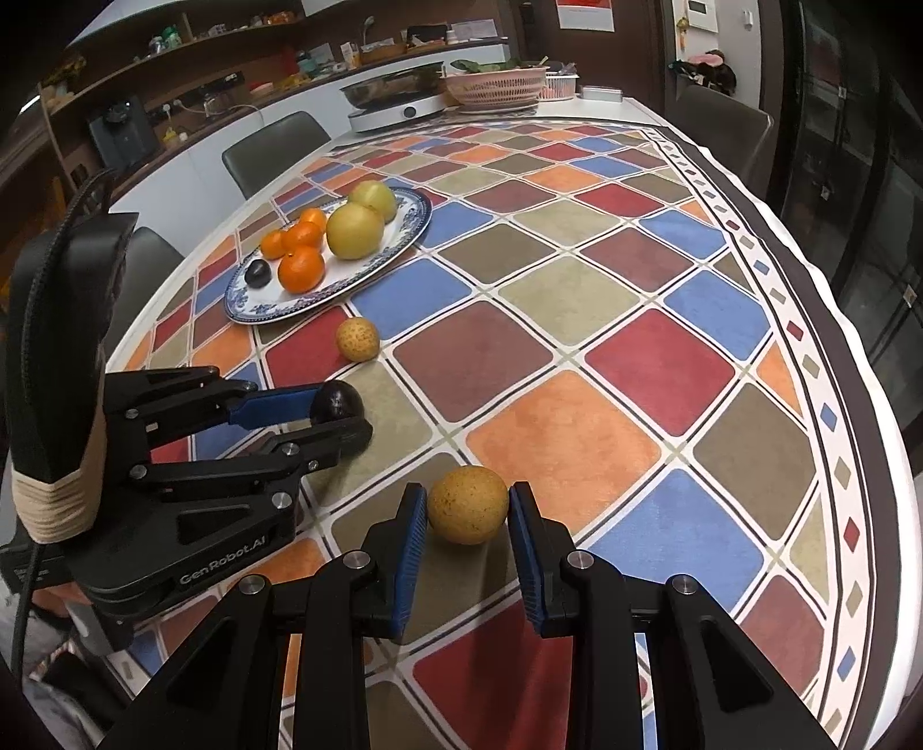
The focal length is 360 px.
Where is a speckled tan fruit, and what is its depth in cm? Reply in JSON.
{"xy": [468, 505], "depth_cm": 10.2}
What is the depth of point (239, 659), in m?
0.042
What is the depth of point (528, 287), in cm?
22.0
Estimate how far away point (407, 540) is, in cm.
8.6
